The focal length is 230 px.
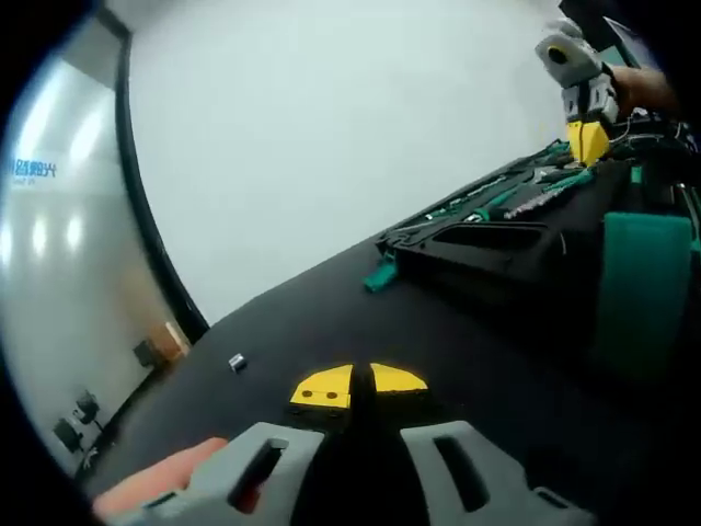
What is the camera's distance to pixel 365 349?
15.4 centimetres

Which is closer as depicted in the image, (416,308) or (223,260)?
(416,308)

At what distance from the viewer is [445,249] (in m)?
0.158

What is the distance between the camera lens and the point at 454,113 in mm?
580

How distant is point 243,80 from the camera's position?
45.3cm

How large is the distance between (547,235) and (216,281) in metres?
0.659

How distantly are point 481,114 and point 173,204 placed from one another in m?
1.006

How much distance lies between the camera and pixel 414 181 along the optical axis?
598 millimetres

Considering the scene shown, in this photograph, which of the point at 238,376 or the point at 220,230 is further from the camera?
the point at 220,230

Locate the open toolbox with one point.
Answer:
(482, 247)

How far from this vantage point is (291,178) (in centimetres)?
53.9

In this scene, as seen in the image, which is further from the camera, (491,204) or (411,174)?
(411,174)

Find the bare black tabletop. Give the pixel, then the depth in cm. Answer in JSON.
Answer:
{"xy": [318, 319], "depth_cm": 24.4}

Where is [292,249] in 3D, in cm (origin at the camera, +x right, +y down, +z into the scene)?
(-15.9, -3.4, 57.1)

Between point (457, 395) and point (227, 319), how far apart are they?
1.835ft

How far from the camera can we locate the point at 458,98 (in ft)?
1.874

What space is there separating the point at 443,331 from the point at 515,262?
0.061 metres

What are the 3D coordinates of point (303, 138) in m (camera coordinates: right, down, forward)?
(-0.133, -0.317, 0.525)

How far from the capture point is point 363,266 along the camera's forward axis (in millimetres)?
355
